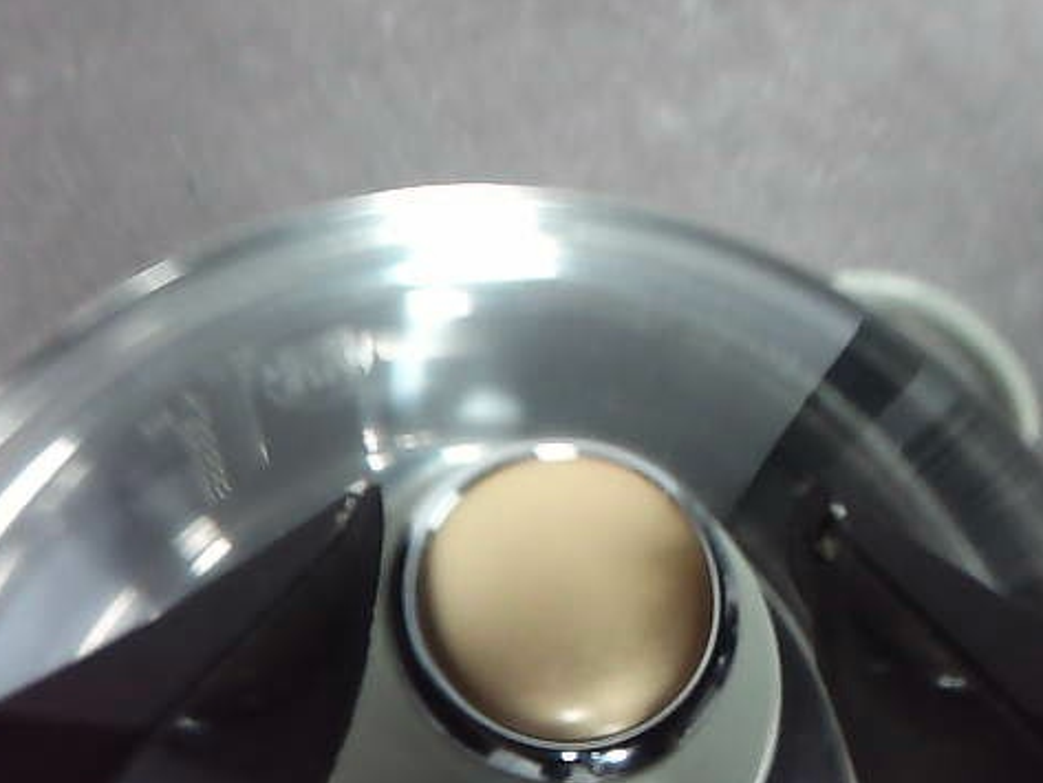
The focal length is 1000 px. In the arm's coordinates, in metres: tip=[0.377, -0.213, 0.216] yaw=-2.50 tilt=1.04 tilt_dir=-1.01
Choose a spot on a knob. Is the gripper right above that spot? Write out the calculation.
Knob: at (567, 598)
Spot straight below the gripper: (587, 523)
Gap right in the picture ≈ -0.001 m
Gap up in the picture ≈ -0.010 m
Picture right, in the arm's axes = (cos(yaw), sin(yaw)) = (cos(-2.50), sin(-2.50)) = (-0.801, -0.598)
Picture up, in the arm's axes = (-sin(yaw), cos(yaw)) = (0.598, -0.801)
Move = gap right · picture right + gap up · picture up = -0.001 · (-0.801, -0.598) + (-0.010) · (0.598, -0.801) = (-0.005, 0.009) m
New position = tip + move = (0.377, -0.213) + (-0.005, 0.009) = (0.372, -0.204) m
Distance to move = √((-0.005)² + 0.009²) = 0.010 m
Lined up (within 0.02 m)? 0.010 < 0.02, so yes
